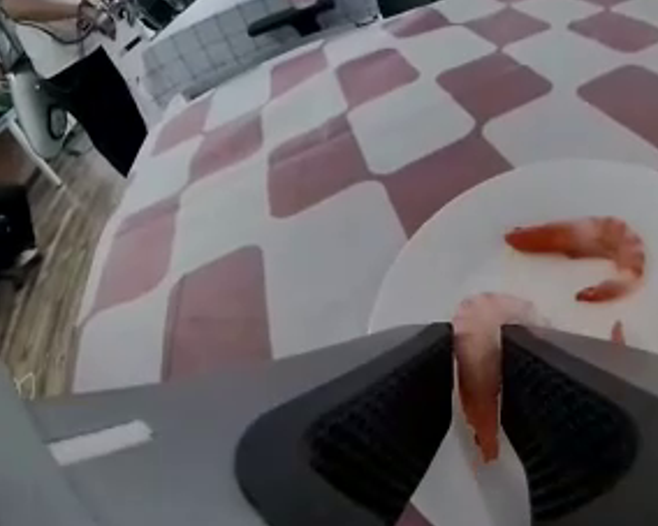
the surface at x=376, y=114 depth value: 23.3 centimetres.
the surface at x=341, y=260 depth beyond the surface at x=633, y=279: 7.7 centimetres.
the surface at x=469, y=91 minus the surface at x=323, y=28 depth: -67.1 centimetres.
